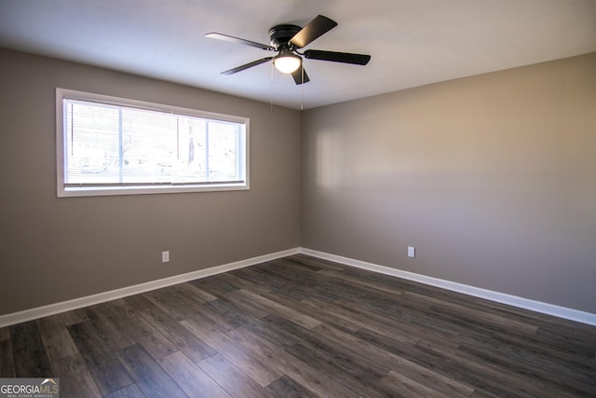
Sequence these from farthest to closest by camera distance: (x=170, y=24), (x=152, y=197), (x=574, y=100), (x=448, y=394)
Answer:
1. (x=152, y=197)
2. (x=574, y=100)
3. (x=170, y=24)
4. (x=448, y=394)

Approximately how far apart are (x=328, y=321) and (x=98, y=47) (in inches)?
122

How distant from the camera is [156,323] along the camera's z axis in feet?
8.96

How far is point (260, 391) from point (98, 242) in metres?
2.33

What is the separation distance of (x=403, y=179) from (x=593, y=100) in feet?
6.14

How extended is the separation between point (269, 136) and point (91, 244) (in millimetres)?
2706

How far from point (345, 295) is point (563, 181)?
7.83 feet

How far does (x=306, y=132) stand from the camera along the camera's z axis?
16.6ft

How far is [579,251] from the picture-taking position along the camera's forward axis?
281 cm

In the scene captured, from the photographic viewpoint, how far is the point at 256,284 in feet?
12.2

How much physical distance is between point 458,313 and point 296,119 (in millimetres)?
3574

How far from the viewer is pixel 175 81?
3.57 meters

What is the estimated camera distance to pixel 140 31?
230 centimetres

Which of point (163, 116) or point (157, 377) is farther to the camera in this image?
point (163, 116)

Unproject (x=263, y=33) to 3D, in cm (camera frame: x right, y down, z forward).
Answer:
(-27, -127, 234)

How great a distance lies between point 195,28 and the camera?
7.46ft

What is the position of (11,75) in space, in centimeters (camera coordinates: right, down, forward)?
(-247, -107, 264)

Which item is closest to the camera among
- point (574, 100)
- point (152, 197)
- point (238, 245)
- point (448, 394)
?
point (448, 394)

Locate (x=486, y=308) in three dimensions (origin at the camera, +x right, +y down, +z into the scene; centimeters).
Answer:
(190, 111, 309)

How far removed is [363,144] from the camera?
14.2ft

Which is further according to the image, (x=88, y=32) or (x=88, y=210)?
(x=88, y=210)

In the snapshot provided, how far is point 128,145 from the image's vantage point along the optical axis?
3.34 metres

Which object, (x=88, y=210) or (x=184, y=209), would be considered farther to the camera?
(x=184, y=209)
